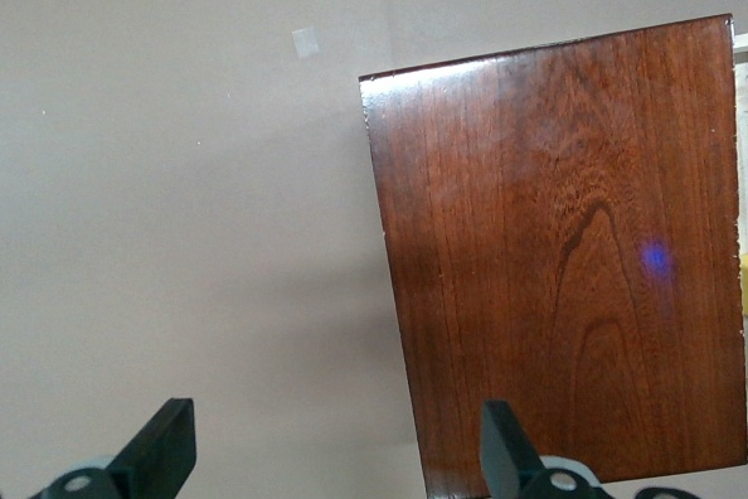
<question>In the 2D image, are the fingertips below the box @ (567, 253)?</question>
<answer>yes</answer>
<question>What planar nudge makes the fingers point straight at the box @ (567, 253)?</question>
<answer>6.1 inches to the right, 1.2 inches up</answer>
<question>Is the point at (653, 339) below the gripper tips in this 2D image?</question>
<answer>no</answer>
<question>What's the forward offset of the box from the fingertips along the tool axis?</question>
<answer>7.6 inches</answer>
